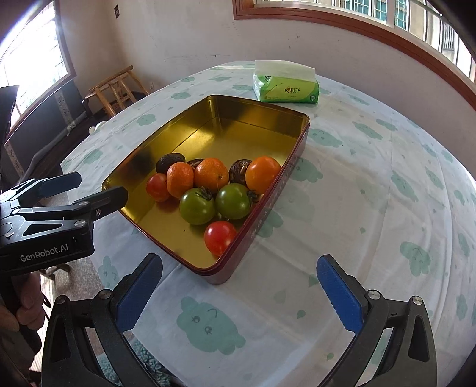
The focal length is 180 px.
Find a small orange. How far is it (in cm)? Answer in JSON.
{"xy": [181, 172], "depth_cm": 18.3}
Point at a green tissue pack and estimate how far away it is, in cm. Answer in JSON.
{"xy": [278, 81], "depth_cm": 30.7}
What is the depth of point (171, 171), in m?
0.184
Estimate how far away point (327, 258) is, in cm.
9.7
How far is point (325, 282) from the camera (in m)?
0.091
